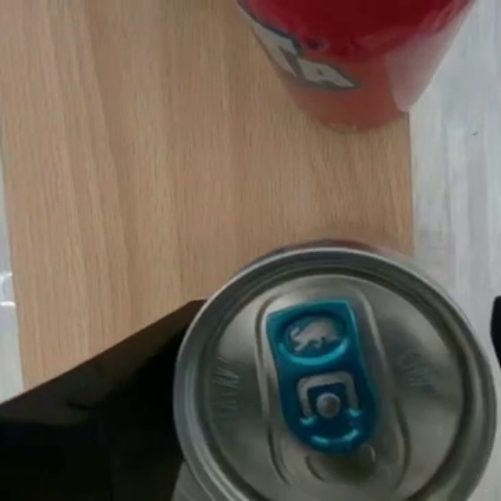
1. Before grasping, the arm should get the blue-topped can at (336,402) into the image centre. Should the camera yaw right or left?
right
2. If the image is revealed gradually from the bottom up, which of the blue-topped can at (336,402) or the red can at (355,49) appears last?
the red can
